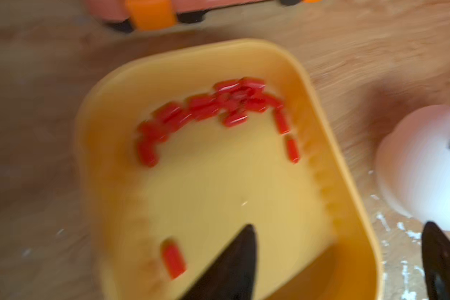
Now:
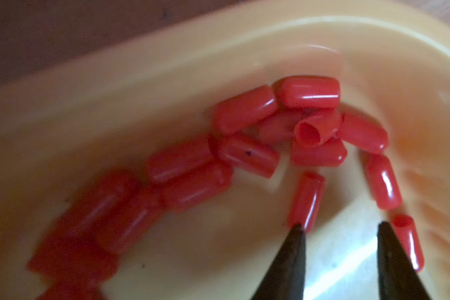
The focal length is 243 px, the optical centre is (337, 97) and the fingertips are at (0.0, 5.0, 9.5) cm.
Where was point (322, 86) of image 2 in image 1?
[257, 81]
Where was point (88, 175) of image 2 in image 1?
[164, 104]
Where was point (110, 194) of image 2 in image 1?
[172, 110]
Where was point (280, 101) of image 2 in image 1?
[241, 85]
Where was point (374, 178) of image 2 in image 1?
[278, 119]
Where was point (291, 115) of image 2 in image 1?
[245, 90]
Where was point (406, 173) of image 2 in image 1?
[292, 119]
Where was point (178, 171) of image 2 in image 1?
[200, 104]
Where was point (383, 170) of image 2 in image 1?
[281, 116]
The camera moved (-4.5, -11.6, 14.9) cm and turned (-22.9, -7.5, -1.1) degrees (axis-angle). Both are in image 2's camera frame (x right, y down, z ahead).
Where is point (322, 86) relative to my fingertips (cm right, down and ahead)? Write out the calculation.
Match in image 1: (257, 81)
Lens distortion: small
Without the rotation = (257, 81) rotated by (22.9, 7.5, 1.1) degrees = (286, -24)
Shift in y = -24 - 86 = -110 px
Pixels from centre = -24 - 97 = -121 px
Depth = (focal length × move down - pixels from centre × move ahead) / shift = (243 × (-11.6) - (-121) × 14.9) / (-110) = (-2818.8 - (-1802.9)) / (-110) = -1015.9 / (-110) = 9.2 cm
Right of the camera = (x - centre x) × depth / focal length = (322 - 337) × 9.2 / 243 = -0.6 cm
Down from the camera = (y - centre y) × depth / focal length = (86 - 97) × 9.2 / 243 = -0.4 cm
From the fingertips = (right, down, depth) - fingertips = (-0.6, -0.4, 9.2) - (0.0, 5.0, 9.5) = (-0.6, -5.4, -0.3) cm
Would closing now pinch that exact spot? no
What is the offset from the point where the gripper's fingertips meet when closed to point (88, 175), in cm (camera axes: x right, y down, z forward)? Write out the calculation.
Match in image 1: (164, 104)
Lens distortion: small
Without the rotation = (164, 104) rotated by (22.9, 7.5, 1.1) degrees = (199, 3)
Shift in y = 3 - 175 = -172 px
Pixels from centre = 3 - 97 = -94 px
Depth = (focal length × move down - pixels from centre × move ahead) / shift = (243 × (-11.6) - (-94) × 14.9) / (-172) = (-2818.8 - (-1400.6)) / (-172) = -1418.2 / (-172) = 8.2 cm
Right of the camera ≈ -8.4 cm
Down from the camera ≈ 2.5 cm
From the fingertips = (right, down, depth) - fingertips = (-8.4, 2.5, 8.2) - (0.0, 5.0, 9.5) = (-8.4, -2.5, -1.3) cm
Would closing now pinch that exact spot? no
